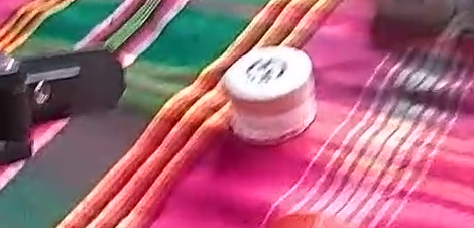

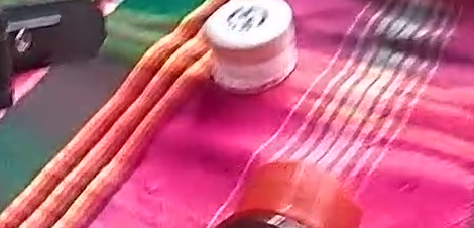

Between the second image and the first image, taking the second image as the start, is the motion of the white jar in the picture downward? yes
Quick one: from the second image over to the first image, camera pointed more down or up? up
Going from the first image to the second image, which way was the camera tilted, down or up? down
